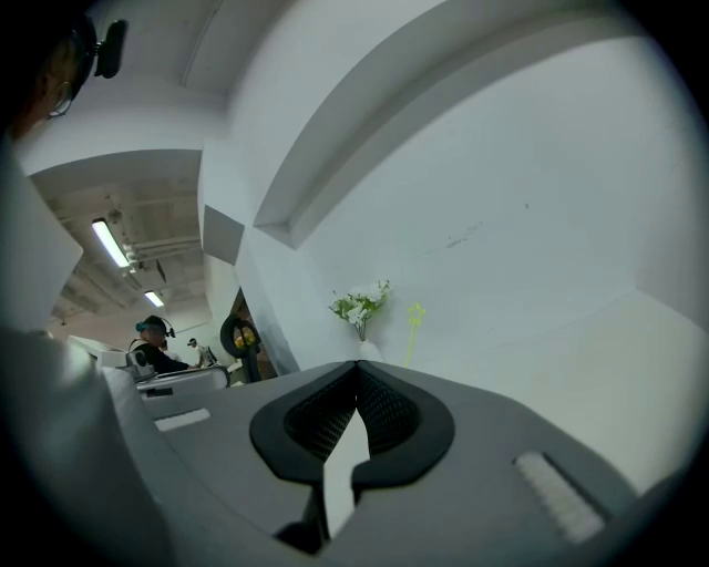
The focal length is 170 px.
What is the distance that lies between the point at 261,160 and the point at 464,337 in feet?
2.838

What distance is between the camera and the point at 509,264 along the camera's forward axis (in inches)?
11.18

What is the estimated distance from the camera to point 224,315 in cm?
211.5

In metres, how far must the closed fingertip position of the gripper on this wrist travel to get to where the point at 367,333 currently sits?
0.489

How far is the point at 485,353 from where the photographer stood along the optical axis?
13.43 inches

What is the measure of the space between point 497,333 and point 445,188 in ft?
1.195

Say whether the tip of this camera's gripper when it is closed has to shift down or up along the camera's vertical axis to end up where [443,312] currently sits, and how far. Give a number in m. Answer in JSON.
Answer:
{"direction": "down", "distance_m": 0.030}

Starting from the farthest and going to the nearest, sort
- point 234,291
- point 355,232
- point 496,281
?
1. point 234,291
2. point 355,232
3. point 496,281

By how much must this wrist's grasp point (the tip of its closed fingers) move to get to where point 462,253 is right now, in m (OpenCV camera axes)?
(0.251, -0.117, 0.237)

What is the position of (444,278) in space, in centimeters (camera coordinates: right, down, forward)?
(21.7, -0.6, 38.1)

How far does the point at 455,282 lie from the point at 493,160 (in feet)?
0.960

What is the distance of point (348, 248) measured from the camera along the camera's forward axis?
547mm

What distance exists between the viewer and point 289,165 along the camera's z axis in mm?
443

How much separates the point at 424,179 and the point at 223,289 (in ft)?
7.215

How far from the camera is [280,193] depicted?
542mm

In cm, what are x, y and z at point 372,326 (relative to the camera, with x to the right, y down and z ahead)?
(5.7, 15.4, 55.4)

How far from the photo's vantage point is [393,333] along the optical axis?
0.506m

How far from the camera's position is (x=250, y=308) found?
2.652 ft

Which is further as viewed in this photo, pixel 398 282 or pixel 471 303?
pixel 398 282

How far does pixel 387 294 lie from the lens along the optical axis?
1.617 ft

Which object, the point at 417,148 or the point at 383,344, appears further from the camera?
the point at 383,344

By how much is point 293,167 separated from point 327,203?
166 millimetres

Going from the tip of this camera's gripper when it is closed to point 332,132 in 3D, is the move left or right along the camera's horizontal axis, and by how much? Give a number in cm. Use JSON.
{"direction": "left", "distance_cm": 6.0}

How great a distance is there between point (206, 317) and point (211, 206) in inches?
232.27

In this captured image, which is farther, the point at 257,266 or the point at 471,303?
the point at 257,266

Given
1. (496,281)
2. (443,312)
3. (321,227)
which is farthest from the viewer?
(321,227)

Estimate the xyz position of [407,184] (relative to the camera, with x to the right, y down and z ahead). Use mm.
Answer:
(130, -247, 384)
